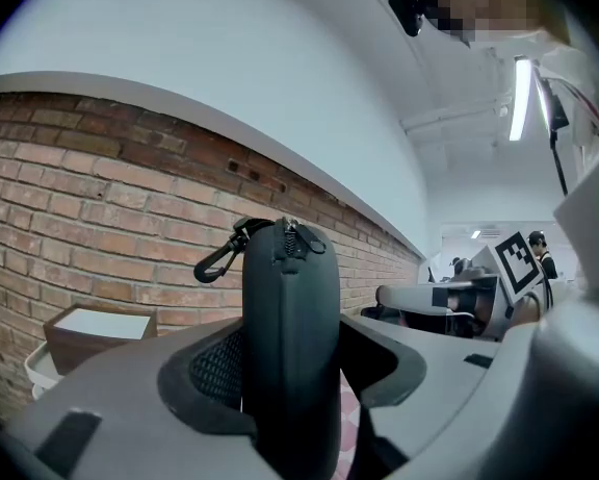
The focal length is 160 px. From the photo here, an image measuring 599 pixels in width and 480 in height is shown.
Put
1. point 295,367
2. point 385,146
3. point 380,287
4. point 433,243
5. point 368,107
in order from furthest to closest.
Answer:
1. point 433,243
2. point 385,146
3. point 368,107
4. point 380,287
5. point 295,367

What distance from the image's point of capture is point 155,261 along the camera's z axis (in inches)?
12.23

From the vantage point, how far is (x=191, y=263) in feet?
1.223

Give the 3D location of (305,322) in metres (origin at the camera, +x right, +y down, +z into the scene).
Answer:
(0.003, 0.042, 0.075)

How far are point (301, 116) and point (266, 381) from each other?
0.610 metres

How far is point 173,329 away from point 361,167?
0.944 metres

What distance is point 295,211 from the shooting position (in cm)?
60.9

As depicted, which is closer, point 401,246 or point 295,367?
point 295,367

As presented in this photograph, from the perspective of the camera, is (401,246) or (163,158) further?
(401,246)

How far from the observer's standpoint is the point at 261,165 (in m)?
0.506

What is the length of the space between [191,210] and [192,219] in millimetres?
23

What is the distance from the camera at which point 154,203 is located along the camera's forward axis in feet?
1.009

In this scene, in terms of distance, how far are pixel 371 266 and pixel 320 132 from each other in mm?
904

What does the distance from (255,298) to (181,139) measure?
0.514 meters

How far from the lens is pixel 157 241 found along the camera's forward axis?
315mm

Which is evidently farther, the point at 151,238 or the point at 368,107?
the point at 368,107

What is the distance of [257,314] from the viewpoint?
0.078 meters

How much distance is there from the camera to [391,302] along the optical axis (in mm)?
156

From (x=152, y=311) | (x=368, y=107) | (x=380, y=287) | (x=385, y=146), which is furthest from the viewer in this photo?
(x=385, y=146)

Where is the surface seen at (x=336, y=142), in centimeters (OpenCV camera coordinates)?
(14.9, -38.6, 56.0)

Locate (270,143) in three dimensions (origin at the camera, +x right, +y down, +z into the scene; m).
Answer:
(-0.078, -0.274, 0.399)

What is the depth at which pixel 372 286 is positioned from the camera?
3.553 feet

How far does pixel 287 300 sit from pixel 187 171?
18.51 inches
